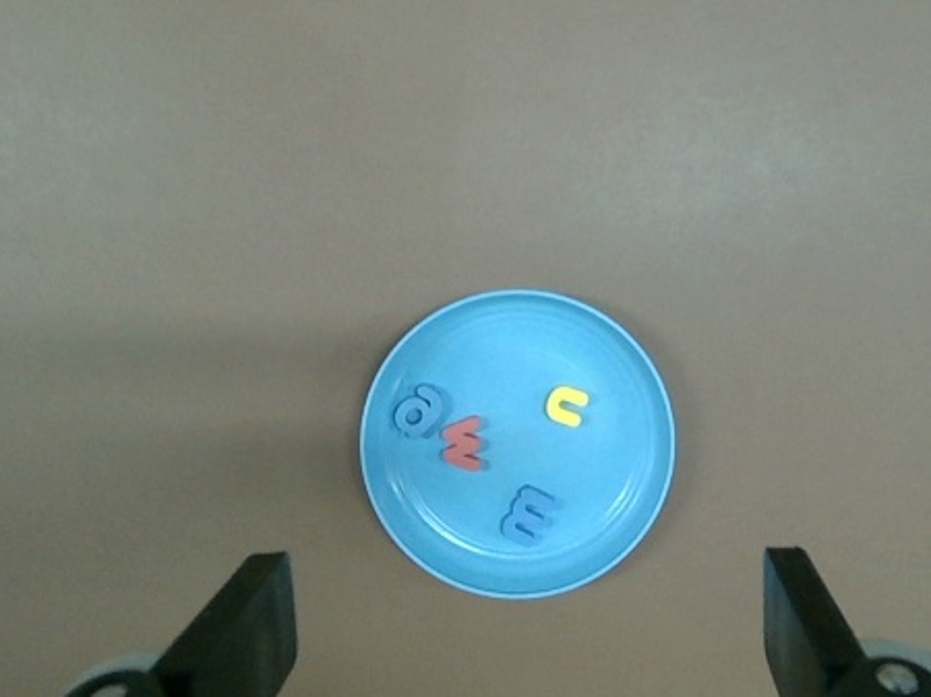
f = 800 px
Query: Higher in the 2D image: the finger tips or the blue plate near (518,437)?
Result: the blue plate near (518,437)
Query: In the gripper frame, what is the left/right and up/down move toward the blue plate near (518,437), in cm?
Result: left: 2.8 / down: 9.0
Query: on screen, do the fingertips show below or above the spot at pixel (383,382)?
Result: below
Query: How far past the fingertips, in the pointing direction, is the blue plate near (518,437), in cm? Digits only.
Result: 35.0
